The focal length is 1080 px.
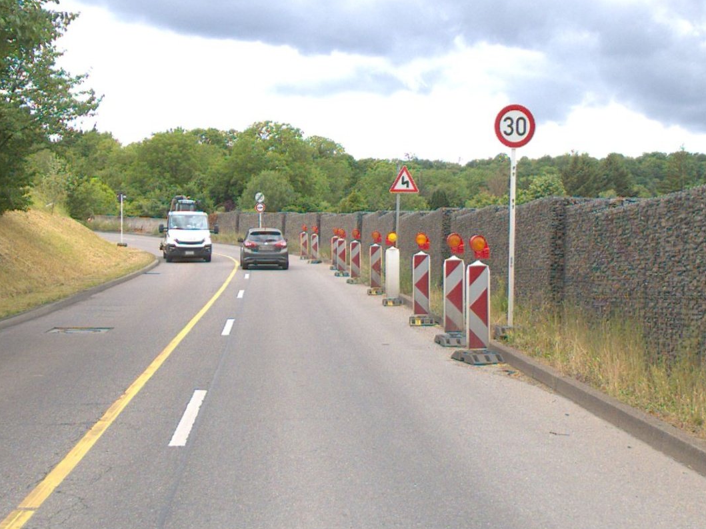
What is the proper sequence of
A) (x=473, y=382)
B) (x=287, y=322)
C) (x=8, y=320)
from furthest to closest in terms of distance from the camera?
(x=287, y=322) > (x=8, y=320) > (x=473, y=382)

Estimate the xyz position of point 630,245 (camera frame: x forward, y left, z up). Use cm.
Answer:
(1251, -318, 21)

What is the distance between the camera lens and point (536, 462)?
7.67 meters

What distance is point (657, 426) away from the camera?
338 inches

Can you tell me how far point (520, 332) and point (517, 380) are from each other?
2.53 metres

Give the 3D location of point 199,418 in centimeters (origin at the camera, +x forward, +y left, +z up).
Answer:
(931, 133, -127)

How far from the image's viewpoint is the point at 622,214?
42.2 feet

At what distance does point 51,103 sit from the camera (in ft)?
85.3

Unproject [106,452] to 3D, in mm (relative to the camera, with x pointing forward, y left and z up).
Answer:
(7831, 1804, -1307)

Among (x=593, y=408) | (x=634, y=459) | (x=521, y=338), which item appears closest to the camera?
(x=634, y=459)

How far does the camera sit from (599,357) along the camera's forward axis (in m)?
11.4

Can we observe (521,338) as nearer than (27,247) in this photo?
Yes

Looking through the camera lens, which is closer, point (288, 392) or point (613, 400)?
point (613, 400)

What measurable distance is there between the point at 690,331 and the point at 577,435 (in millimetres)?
2513

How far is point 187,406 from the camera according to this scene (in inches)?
394

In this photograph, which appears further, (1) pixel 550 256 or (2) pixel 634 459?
(1) pixel 550 256

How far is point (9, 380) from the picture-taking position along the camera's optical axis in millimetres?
11527

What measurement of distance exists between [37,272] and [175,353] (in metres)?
16.4

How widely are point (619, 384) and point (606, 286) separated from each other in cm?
303

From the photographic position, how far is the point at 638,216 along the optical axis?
1231 centimetres

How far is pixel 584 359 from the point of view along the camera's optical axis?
11674mm

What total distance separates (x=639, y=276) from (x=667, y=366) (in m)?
2.52

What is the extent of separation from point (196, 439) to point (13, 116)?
1855cm
